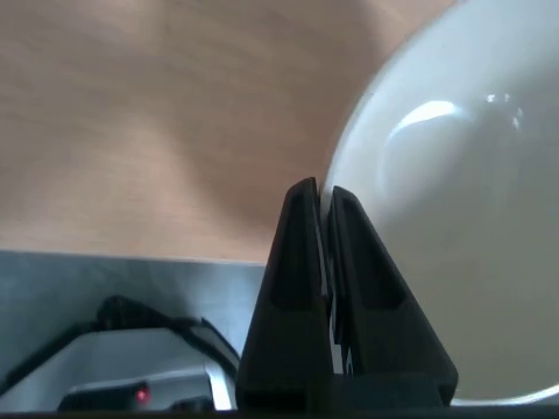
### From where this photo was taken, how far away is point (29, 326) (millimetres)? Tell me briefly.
It's roughly 789 millimetres from the lens.

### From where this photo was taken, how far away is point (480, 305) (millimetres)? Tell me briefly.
It's roughly 166 millimetres from the lens.

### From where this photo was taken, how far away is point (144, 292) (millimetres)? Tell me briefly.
It's roughly 909 millimetres from the lens.

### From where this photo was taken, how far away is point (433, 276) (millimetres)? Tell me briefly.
It's roughly 169 millimetres from the lens.

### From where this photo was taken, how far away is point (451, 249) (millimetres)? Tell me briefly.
It's roughly 173 millimetres from the lens.

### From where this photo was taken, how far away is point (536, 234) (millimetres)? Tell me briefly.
It's roughly 170 millimetres from the lens.

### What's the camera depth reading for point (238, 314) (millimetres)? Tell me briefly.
The camera is 1060 millimetres from point (238, 314).

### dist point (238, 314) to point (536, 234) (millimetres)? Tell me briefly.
Around 963 millimetres, point to point.

